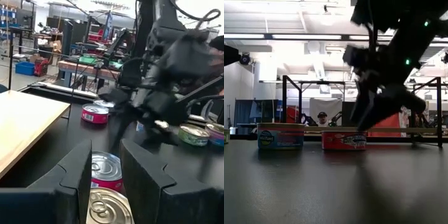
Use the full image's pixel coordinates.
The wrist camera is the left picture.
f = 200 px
Question: Looking at the gripper, is the gold tin @ [108, 208] off to its left or its right?
1: left
2: right
Answer: 2

Question: With 20 centimetres more along my pointing direction, would I still be short of the gold tin @ [108, 208]?
1: Yes
2: No
Answer: 2

